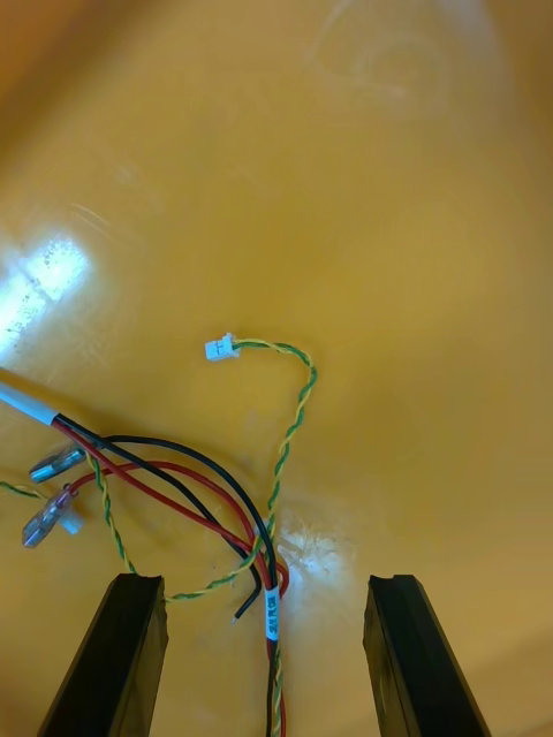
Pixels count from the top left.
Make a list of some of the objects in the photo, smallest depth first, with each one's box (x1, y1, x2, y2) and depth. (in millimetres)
1. white wire connector: [205, 333, 240, 362], 124 mm
2. yellow green twisted wire: [0, 481, 47, 499], 143 mm
3. white wire connector: [59, 509, 84, 535], 146 mm
4. black wire: [266, 640, 276, 737], 161 mm

